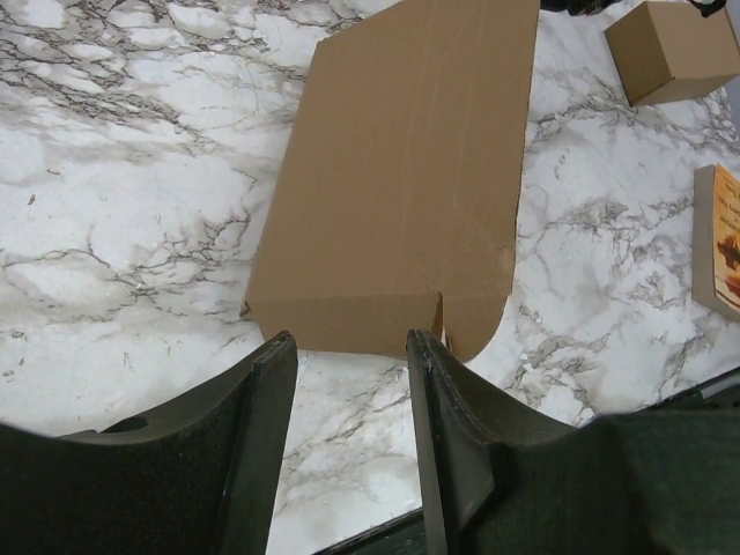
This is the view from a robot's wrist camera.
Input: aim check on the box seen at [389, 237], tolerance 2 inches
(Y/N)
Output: Y
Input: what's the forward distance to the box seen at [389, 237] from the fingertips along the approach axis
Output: 2.4 inches
